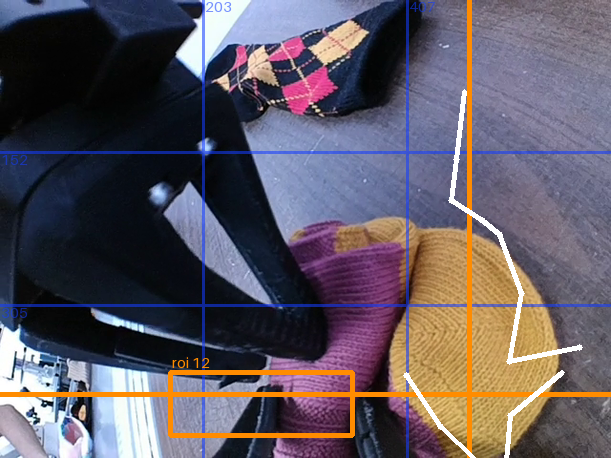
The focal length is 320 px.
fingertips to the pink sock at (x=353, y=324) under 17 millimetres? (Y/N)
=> N
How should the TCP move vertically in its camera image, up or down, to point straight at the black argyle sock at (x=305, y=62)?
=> up
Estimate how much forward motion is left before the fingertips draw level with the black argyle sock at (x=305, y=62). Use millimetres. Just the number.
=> 158
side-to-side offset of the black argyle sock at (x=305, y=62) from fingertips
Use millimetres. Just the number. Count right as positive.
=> -5
